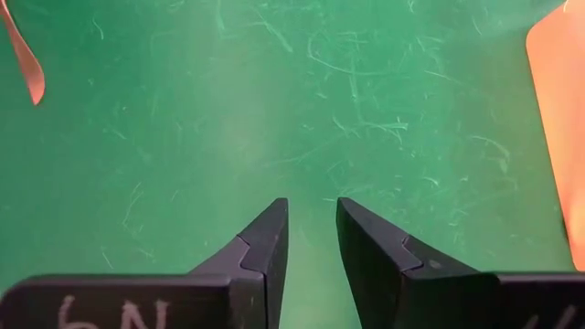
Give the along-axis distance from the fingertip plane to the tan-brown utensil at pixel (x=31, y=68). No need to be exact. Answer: roughly 0.19 metres
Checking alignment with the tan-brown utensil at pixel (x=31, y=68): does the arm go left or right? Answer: left
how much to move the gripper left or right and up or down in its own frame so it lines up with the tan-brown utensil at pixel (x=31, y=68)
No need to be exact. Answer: 0.25 metres to the left, then 0.04 metres up
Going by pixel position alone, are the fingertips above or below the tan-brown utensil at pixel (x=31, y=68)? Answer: below
